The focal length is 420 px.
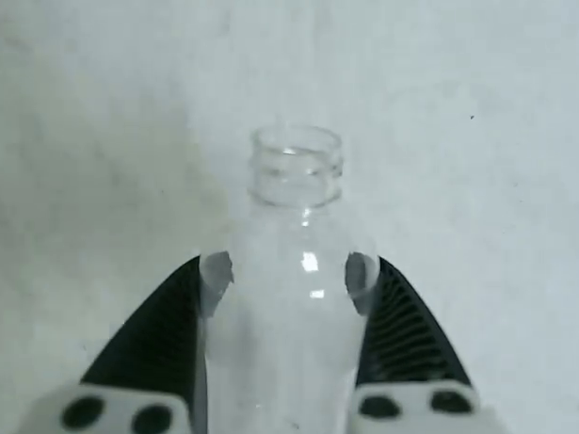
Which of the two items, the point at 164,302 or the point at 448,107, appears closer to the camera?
the point at 164,302

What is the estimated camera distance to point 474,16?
0.182m

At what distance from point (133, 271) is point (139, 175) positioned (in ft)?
0.135

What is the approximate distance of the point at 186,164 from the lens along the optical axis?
0.596ft

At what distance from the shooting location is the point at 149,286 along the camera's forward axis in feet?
0.606

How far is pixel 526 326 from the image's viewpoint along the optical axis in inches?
7.69

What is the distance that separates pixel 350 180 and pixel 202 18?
0.299 ft

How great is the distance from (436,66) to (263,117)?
0.257 ft

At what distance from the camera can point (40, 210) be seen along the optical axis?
18.0 centimetres

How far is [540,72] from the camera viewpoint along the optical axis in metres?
0.186

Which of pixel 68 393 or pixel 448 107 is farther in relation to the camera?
pixel 448 107

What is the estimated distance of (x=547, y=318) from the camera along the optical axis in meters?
0.196

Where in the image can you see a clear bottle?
(295, 162)

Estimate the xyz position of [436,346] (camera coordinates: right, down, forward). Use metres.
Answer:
(0.032, 0.029, 0.093)

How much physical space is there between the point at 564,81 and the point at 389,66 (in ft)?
0.261

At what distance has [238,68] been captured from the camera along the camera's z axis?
0.588 feet

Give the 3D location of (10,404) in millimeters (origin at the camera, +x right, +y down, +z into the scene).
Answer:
(-121, 81, 185)

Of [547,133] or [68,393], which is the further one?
[547,133]
